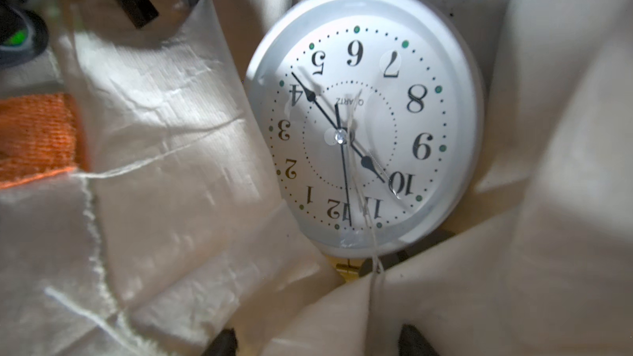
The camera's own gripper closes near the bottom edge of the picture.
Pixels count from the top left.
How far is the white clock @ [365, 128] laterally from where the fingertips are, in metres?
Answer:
It comes to 0.029 m to the right.
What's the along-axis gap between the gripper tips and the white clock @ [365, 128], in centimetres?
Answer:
Estimated 8.6 cm.
